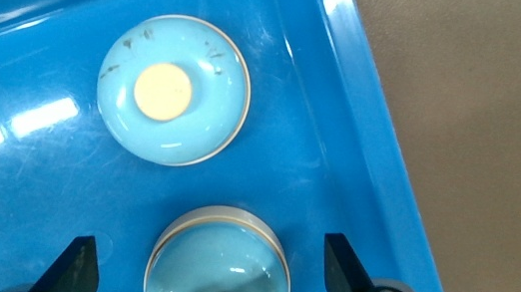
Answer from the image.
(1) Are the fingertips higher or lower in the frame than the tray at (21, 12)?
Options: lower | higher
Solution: lower
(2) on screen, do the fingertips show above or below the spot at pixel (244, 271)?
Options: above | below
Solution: above
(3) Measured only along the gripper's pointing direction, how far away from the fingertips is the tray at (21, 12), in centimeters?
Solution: 1.6 centimeters
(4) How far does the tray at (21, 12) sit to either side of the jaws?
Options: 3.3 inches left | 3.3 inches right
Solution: 3.3 inches left
